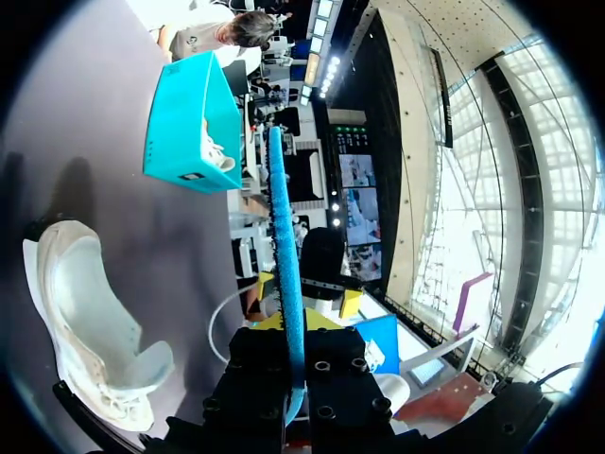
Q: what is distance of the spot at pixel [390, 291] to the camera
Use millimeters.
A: 6011 mm
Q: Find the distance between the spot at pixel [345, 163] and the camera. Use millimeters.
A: 6483 mm
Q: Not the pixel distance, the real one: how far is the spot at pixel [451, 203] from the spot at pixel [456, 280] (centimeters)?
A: 211.7 cm
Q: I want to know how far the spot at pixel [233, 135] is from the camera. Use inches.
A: 25.5 in
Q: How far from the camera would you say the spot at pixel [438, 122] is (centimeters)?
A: 435.5 cm
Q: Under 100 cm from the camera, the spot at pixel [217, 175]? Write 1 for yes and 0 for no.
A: 1
